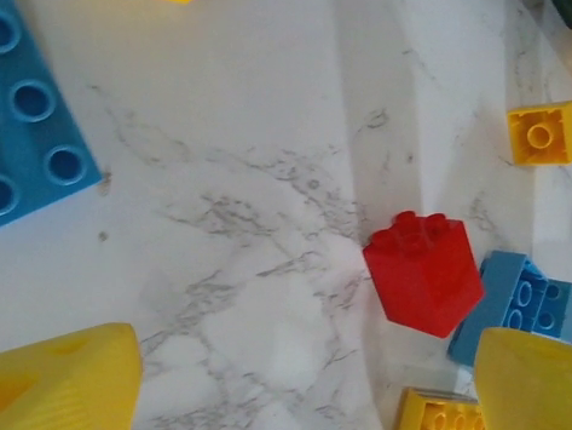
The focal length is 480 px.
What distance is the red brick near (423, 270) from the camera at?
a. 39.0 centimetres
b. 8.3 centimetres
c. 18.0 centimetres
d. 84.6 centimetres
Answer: c
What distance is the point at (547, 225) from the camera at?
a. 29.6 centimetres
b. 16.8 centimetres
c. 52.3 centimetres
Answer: a
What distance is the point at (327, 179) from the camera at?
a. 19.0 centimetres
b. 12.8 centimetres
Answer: a
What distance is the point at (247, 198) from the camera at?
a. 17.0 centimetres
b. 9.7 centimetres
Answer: a
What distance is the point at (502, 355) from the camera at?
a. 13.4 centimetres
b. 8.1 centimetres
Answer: b
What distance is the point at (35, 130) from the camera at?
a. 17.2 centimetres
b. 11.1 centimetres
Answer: b
